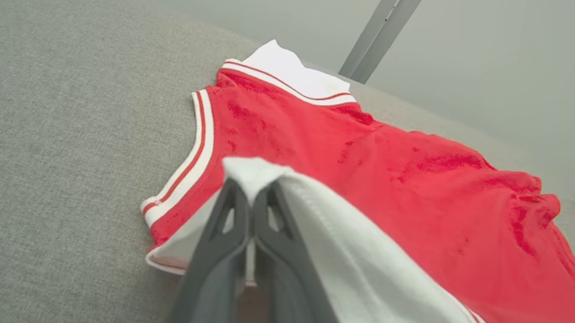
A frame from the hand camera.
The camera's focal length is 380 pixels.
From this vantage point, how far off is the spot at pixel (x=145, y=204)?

23.8 cm

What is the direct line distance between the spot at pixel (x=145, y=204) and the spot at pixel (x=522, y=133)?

103.5 cm

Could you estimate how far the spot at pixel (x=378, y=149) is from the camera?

38.7 cm

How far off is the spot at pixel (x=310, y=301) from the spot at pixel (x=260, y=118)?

27.8 cm

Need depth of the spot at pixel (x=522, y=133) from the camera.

101.0 cm

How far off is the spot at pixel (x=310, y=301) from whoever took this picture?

6.9 cm

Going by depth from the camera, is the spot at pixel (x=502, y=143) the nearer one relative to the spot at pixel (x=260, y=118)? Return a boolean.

False

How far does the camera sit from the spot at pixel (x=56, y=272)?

19.2 cm

